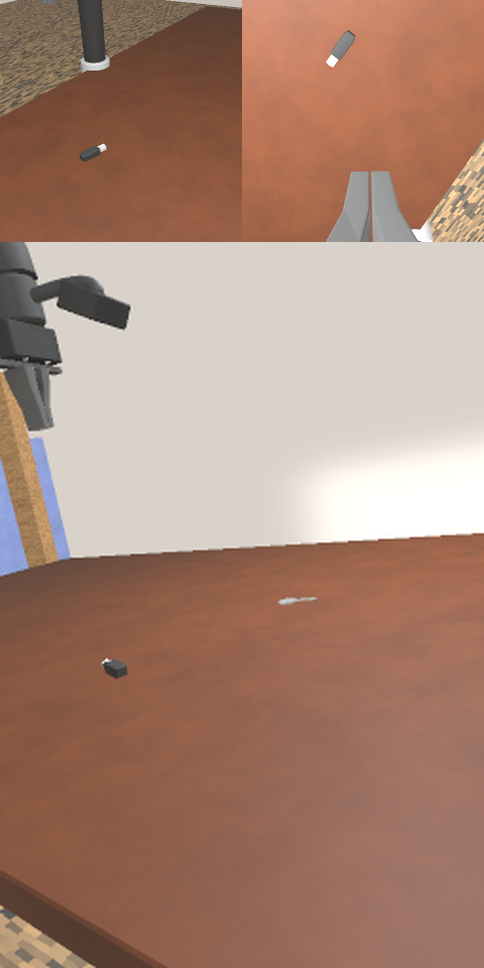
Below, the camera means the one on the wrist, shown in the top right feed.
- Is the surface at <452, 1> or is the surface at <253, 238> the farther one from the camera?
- Comparing the surface at <253, 238> and the surface at <452, 1>, the more distant object is the surface at <253, 238>.
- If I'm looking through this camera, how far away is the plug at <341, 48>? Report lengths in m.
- The range from the camera to the plug at <341, 48> is 0.344 m.
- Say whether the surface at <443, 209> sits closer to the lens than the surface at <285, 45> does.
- no
